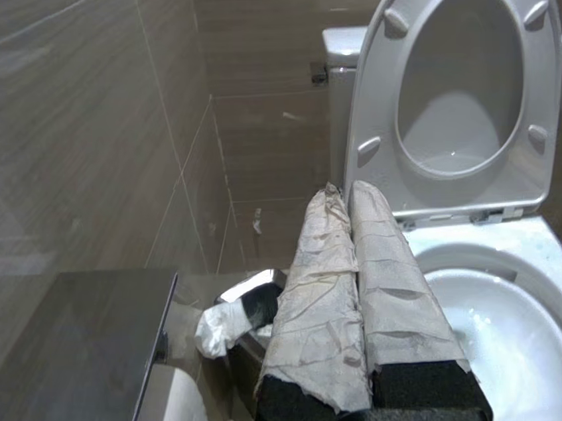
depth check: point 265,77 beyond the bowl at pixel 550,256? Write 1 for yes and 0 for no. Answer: 1
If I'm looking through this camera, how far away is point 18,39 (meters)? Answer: 0.353 meters
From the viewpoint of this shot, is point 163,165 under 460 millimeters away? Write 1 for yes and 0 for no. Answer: 0
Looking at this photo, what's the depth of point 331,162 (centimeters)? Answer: 84.6 centimeters
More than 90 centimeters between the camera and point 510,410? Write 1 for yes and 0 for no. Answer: 0
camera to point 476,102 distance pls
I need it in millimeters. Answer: 741 millimeters
